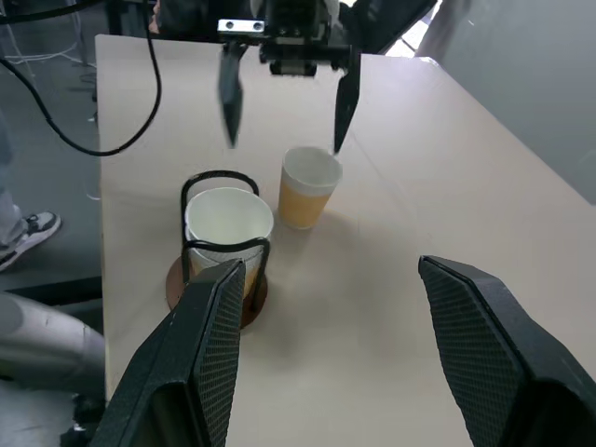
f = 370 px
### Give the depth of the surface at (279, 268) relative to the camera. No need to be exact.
416 mm.

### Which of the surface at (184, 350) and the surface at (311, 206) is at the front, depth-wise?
The surface at (184, 350).

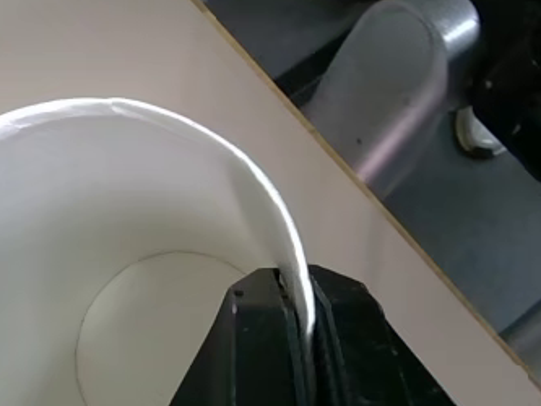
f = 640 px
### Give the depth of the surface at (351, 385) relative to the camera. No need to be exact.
66 mm.

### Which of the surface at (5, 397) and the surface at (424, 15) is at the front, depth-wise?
The surface at (5, 397).

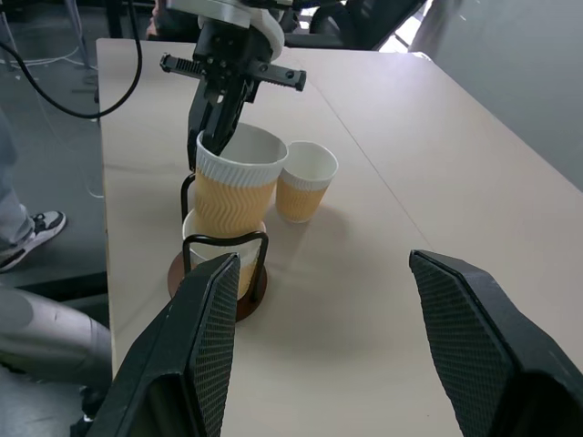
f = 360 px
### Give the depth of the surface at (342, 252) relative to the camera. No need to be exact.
449 mm.

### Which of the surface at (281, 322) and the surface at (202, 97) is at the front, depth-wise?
The surface at (202, 97).

